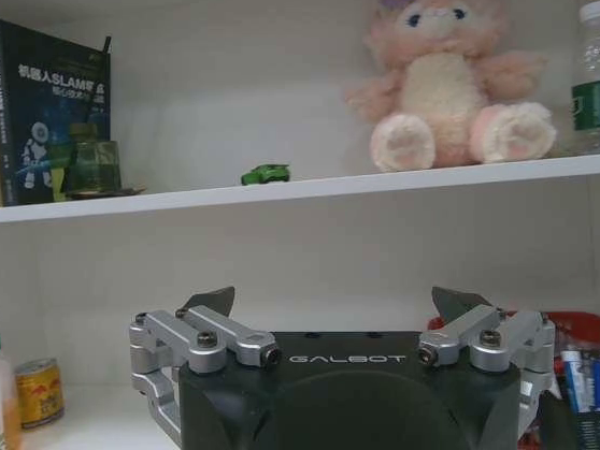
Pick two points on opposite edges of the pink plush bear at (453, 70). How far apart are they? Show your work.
True size ≈ 20.4 cm
Edge pixels: (377, 77), (544, 62)
Apparent size = √((544 - 377)² + (77 - 62)²) = 168 px
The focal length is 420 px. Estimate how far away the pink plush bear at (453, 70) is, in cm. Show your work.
Depth = focal length · true size / apparent size = 420 · 20.4 / 168 = 51.0 cm
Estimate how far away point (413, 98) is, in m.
0.534
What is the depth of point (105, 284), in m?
0.774
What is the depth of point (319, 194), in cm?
45.3
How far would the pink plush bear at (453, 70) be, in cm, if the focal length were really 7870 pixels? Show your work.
Depth = focal length · true size / apparent size = 7870 · 20.4 / 168 = 955.6 cm
